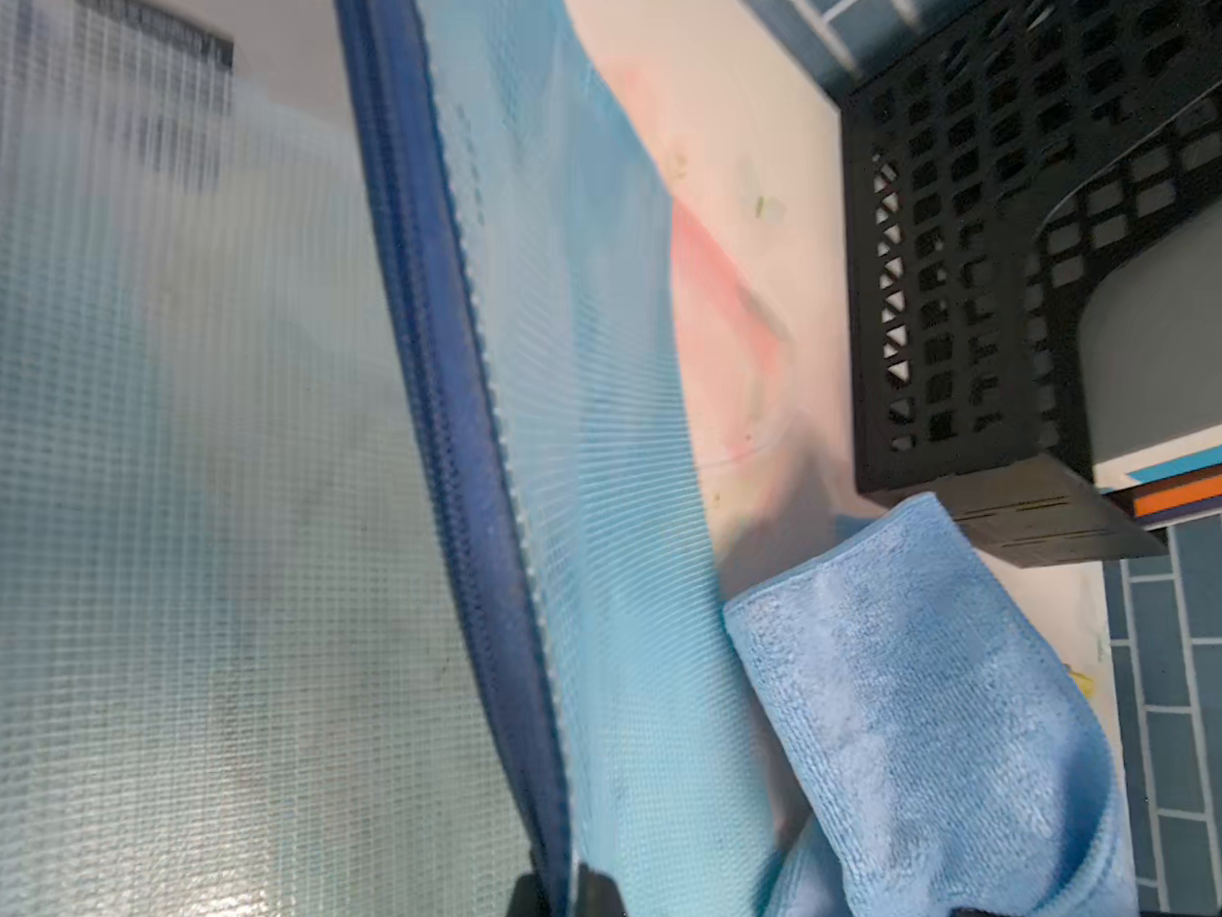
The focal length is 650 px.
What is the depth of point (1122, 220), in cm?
36.2
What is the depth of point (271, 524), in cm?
17.0
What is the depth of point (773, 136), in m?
0.36
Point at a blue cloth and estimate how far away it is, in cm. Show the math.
Pixel: (945, 746)
Edges: (807, 795), (1109, 753)
Size in pixels = √((1109 - 807)² + (795 - 753)²) = 305 px
Real size ≈ 10.8 cm
Depth = focal length × real size / size in pixels = 650 × 10.8 / 305 = 23.0 cm
